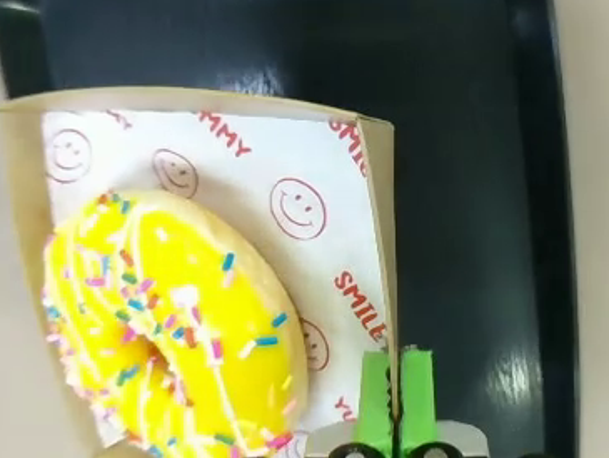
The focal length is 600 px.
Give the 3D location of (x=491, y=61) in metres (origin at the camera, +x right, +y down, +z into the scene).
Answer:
(0.086, -0.079, 0.266)

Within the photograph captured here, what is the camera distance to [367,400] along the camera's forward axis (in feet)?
0.409

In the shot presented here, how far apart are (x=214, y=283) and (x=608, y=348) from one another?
0.848 feet

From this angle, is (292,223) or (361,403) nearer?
(361,403)

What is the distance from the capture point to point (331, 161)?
136 mm

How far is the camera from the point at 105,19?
0.306m

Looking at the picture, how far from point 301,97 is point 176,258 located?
0.168m

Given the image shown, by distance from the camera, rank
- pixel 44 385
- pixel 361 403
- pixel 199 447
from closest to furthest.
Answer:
pixel 361 403 < pixel 199 447 < pixel 44 385

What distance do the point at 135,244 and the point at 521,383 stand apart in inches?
10.07

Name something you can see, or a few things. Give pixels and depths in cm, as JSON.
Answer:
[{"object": "paper-lined cardboard box", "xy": [287, 171], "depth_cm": 14.0}, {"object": "yellow sprinkled donut", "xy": [171, 320], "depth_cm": 15.3}]

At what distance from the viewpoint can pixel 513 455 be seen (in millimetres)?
345

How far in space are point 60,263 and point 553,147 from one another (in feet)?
0.682

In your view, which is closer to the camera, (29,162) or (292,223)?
(292,223)

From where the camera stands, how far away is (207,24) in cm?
29.4

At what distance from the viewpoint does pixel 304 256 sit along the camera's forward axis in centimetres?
14.8

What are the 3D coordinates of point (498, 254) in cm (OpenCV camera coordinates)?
(9.9, 1.3, 29.9)

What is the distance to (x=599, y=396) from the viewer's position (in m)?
0.321

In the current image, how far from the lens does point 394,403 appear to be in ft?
0.409
